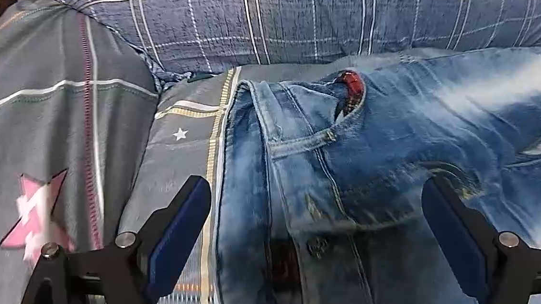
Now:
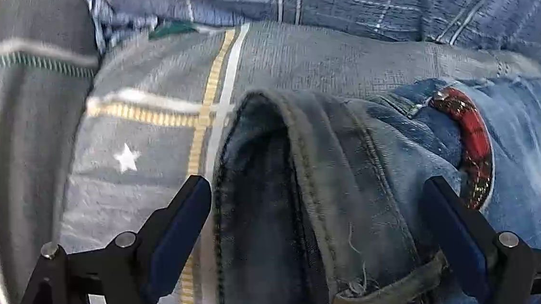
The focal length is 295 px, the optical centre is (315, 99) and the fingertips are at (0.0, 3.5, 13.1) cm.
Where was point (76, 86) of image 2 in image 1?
[149, 105]
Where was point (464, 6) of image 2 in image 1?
[363, 27]
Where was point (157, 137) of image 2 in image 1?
[196, 122]
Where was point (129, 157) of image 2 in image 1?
[181, 133]
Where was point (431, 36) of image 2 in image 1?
[353, 53]
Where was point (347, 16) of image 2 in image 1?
[296, 53]
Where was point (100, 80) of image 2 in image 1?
[160, 104]
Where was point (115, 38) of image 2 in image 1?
[167, 85]
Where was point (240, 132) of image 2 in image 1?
[235, 106]
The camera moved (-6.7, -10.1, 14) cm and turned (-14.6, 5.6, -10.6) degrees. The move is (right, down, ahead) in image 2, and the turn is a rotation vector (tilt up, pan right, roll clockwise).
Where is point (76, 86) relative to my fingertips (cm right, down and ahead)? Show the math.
Match in image 1: (149, 105)
Lens distortion: noticeable, but triangulation still works here
With the camera's turn undone = (149, 105) rotated by (14.6, -5.6, 10.6) degrees = (110, -11)
Disparity in y = -11 − 86 = -97 px
Pixels from centre = -11 − 99 = -110 px
Depth = (focal length × move down − pixels from centre × move ahead) / disparity = (295 × (-10.1) − (-110) × 14) / (-97) = (-2979.5 − (-1540)) / (-97) = -1439.5 / (-97) = 14.8 cm
Right of the camera ≈ -15.8 cm
Down from the camera ≈ -0.8 cm
From the fingertips = (right, down, depth) − fingertips = (-15.8, -0.8, 14.8) − (0.0, 3.5, 13.1) = (-15.8, -4.3, 1.7) cm
Between the fingers? no
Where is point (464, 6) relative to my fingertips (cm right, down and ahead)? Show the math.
Match in image 1: (363, 27)
Lens distortion: too large to triangulate
Depth ≈ 20.4 cm
Right of the camera ≈ 11.9 cm
Down from the camera ≈ -7.3 cm
From the fingertips = (right, down, depth) − fingertips = (11.9, -7.3, 20.4) − (0.0, 3.5, 13.1) = (11.9, -10.8, 7.3) cm
Between the fingers? no
